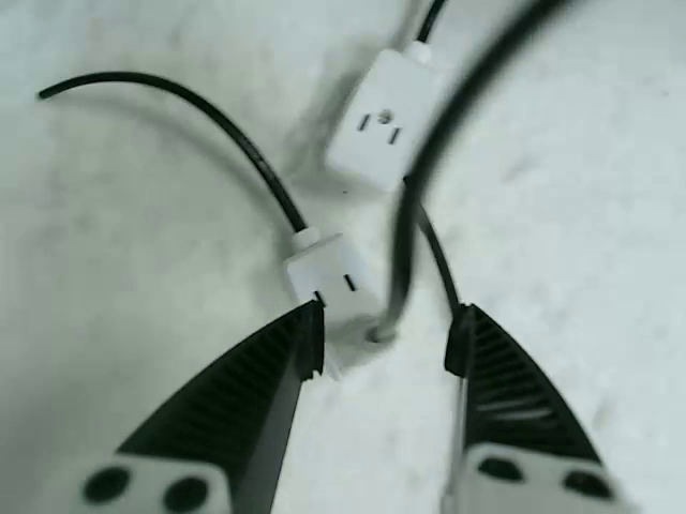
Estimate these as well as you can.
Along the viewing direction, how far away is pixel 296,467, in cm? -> Depth: 19.2cm.
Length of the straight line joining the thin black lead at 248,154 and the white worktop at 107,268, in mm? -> 73mm
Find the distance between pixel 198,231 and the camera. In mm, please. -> It's 198mm away.
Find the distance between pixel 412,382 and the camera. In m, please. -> Pixel 412,382 sits about 0.192m away.
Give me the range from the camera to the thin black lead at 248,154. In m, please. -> 0.187m or so.
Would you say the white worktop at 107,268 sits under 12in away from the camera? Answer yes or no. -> Yes.
